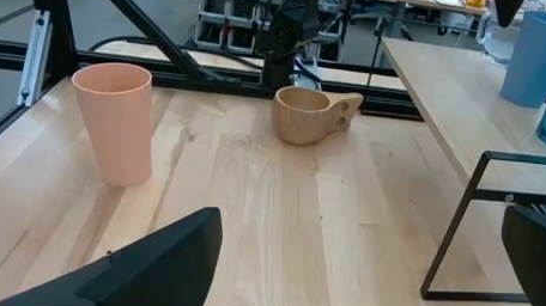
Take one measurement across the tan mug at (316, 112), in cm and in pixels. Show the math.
Real size ~ 8.5 cm
Edges: (313, 143), (319, 90)
Size in the image = sqrt((319 - 313)**2 + (143 - 90)**2) = 53 px
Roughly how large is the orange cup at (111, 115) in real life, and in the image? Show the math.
Real size ~ 14.1 cm
Edges: (111, 63), (111, 184)
Size in the image = 184 - 63 = 121 px
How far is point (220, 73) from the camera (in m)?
0.718
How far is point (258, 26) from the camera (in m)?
2.220
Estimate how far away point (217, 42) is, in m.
2.312
